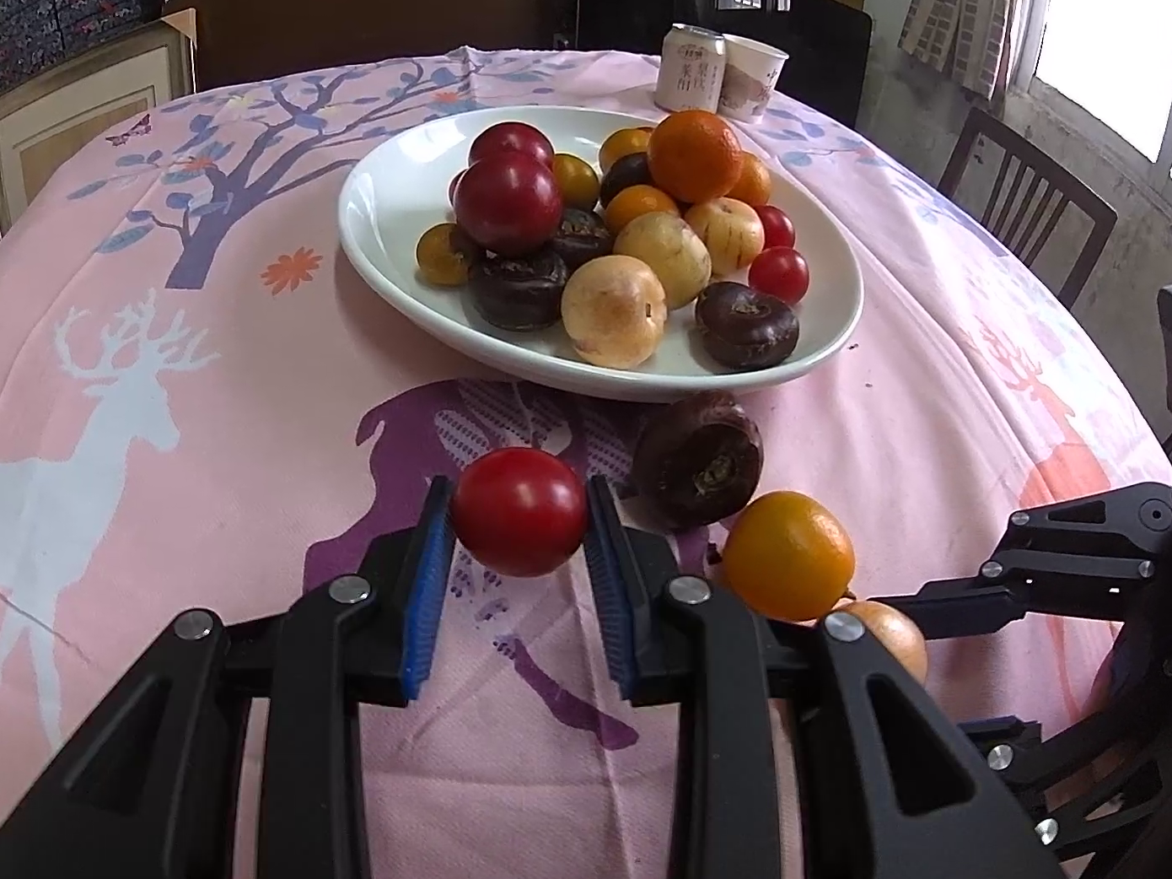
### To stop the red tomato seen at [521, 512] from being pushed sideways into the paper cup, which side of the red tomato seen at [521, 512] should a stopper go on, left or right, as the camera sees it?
right

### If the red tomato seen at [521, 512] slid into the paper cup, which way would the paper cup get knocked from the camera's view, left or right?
right

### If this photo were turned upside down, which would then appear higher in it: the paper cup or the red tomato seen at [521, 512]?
the red tomato

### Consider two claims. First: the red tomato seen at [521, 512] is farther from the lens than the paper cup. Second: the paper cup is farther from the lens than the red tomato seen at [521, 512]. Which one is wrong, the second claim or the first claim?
the first claim

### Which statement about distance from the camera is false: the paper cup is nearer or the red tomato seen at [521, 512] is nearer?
the paper cup is nearer

